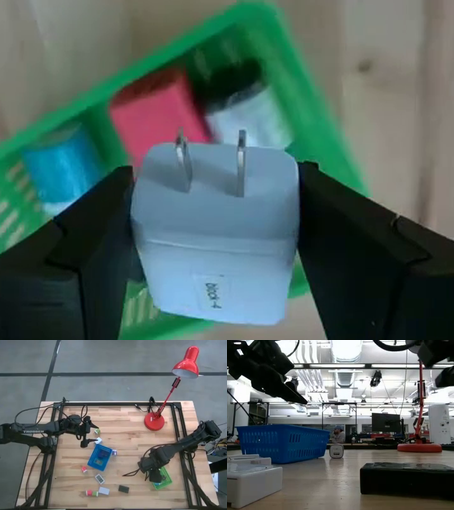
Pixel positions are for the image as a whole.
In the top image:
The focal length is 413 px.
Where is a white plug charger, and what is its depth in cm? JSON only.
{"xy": [214, 242], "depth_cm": 8.6}
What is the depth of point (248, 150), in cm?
10.1
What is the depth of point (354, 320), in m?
0.073
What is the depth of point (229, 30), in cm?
17.0
